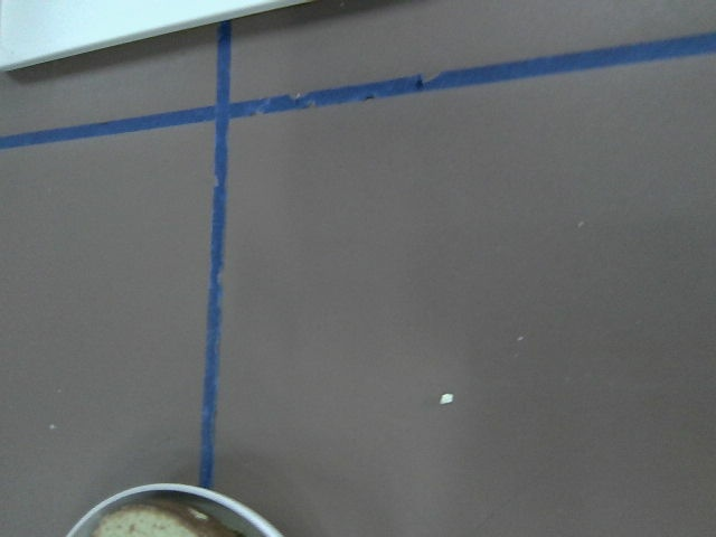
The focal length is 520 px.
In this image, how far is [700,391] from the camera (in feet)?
0.76

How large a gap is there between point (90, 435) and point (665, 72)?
406 mm

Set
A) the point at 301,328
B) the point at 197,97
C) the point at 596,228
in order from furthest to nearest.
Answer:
the point at 197,97 > the point at 301,328 > the point at 596,228

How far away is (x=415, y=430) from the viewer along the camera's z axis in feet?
0.90

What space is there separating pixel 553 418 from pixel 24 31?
0.46 metres

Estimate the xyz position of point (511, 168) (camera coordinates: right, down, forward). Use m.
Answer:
(0.080, -0.051, 0.268)

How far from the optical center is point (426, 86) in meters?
0.29

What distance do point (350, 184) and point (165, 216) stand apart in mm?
134

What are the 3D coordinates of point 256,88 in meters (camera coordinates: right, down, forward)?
(-0.064, -0.112, 0.325)

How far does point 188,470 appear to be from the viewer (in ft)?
1.06

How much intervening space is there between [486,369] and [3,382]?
35.7 centimetres

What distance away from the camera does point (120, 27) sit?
356mm

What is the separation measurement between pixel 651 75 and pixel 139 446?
365 mm

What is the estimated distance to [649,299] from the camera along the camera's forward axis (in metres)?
0.24

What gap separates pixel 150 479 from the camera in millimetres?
333

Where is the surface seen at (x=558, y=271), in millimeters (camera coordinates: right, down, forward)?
(100, 2, 257)

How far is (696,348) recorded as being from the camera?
23.5cm

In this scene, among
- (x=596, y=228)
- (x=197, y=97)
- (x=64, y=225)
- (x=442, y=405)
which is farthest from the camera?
(x=64, y=225)

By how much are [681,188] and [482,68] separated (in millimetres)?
115

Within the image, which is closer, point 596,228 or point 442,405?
point 596,228

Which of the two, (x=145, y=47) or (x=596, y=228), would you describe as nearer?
(x=596, y=228)

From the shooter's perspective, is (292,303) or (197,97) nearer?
(292,303)

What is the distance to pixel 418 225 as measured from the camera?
0.28 m
